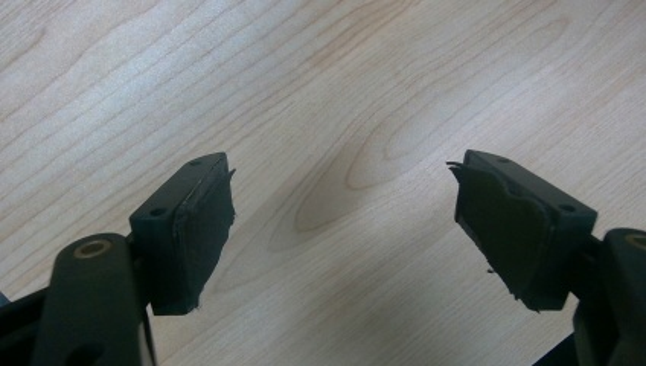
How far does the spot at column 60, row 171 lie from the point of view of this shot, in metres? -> 0.144 metres.
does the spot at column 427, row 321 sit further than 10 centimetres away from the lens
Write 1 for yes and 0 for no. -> 1
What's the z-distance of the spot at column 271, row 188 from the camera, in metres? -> 0.152 metres.
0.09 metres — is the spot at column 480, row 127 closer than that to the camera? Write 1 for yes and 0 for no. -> 0
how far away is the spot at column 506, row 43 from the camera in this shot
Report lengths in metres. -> 0.154 metres.
